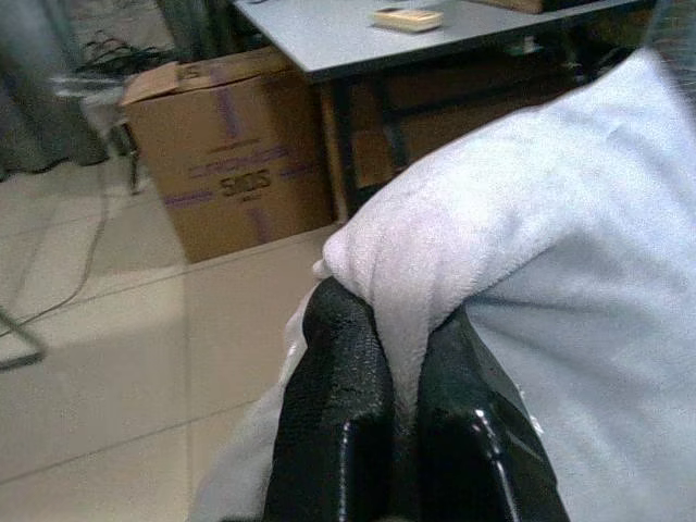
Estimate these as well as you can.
Depth-wise, which is further back, the spot at pixel column 240, row 139 or the spot at pixel column 402, row 135? Answer in JSON.
Answer:
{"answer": "spot at pixel column 240, row 139"}
Depth-wise, which is further back, the spot at pixel column 460, row 201 or the spot at pixel column 198, row 82? Answer in JSON.
Answer:
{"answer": "spot at pixel column 198, row 82"}
Depth-wise, which is further back, the spot at pixel column 363, row 356 or the spot at pixel column 159, row 471? Answer in JSON.
Answer:
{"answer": "spot at pixel column 159, row 471"}
